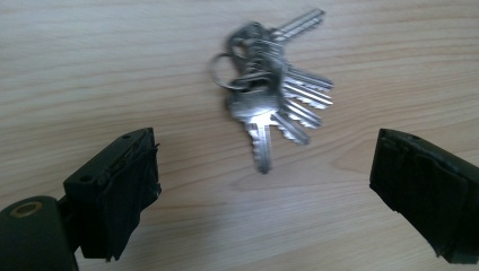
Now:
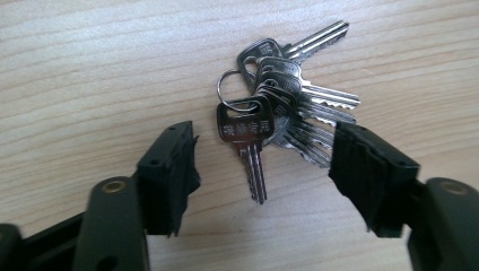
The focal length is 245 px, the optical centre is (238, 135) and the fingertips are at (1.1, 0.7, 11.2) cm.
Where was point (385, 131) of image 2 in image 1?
[352, 114]
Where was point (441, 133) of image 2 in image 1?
[395, 118]
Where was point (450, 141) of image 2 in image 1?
[402, 125]
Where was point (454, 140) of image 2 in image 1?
[405, 124]
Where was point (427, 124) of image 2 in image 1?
[385, 110]
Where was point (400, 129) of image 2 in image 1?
[364, 113]
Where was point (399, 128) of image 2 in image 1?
[363, 112]
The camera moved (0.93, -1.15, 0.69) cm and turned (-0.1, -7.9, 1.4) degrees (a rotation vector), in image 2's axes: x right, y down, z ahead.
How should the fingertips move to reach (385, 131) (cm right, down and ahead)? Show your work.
Match in image 1: (352, 114)
Lens distortion: small
With the camera's turn undone = (352, 114) rotated by (0.1, 7.9, -1.4) degrees = (396, 108)
Shift in y = 108 - 131 = -23 px
Pixels from centre = 108 - 135 = -27 px
Depth = (focal length * move down - pixels from centre * move ahead) / shift = (245 * (-1.15) - (-27) * 0.69) / (-23) = (-281.75 - (-18.63)) / (-23) = -263.12 / (-23) = 11.4 cm
Right of the camera = (x - centre x) * depth / focal length = (385 - 238) * 11.4 / 245 = 6.8 cm
Down from the camera = (y - centre y) * depth / focal length = (131 - 135) * 11.4 / 245 = -0.2 cm
From the fingertips = (right, down, depth) - fingertips = (6.8, -0.2, 11.4) - (1.1, 0.7, 11.2) = (5.7, -0.9, 0.2) cm
Between the fingers? no
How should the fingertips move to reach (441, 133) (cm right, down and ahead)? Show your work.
Match in image 1: (395, 118)
Lens distortion: small
With the camera's turn undone = (395, 118) rotated by (0.1, 7.9, -1.4) degrees = (447, 111)
Shift in y = 111 - 133 = -22 px
Pixels from centre = 111 - 135 = -24 px
Depth = (focal length * move down - pixels from centre * move ahead) / shift = (245 * (-1.15) - (-24) * 0.69) / (-22) = (-281.75 - (-16.56)) / (-22) = -265.19 / (-22) = 12.1 cm
Right of the camera = (x - centre x) * depth / focal length = (441 - 238) * 12.1 / 245 = 10.0 cm
Down from the camera = (y - centre y) * depth / focal length = (133 - 135) * 12.1 / 245 = -0.1 cm
From the fingertips = (right, down, depth) - fingertips = (10.0, -0.1, 12.1) - (1.1, 0.7, 11.2) = (8.9, -0.8, 0.9) cm
Between the fingers? no
